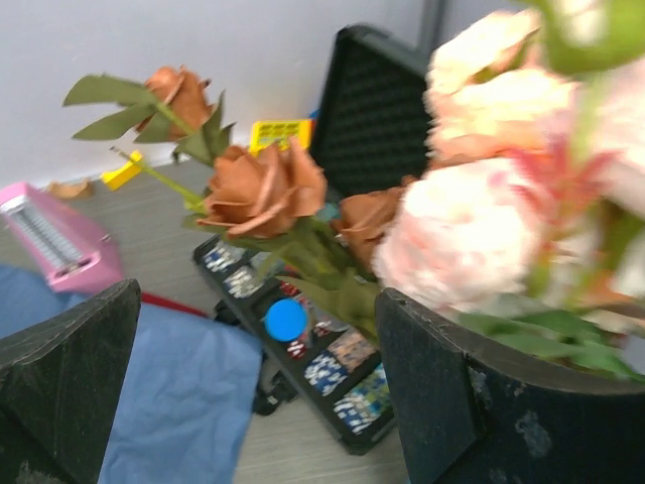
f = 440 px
1. lateral delta fingertips to the blue paper at (194, 367)
A: left: 8.4 centimeters
B: right: 8.4 centimeters
A
2. gripper pushed 9 centimeters where it points... still short of the blue paper at (194, 367)?
A: No
B: Yes
B
3. If the jaws kept going straight ahead, would they pass within 3 centimeters of the flower at (268, 189)?
A: No
B: Yes
B
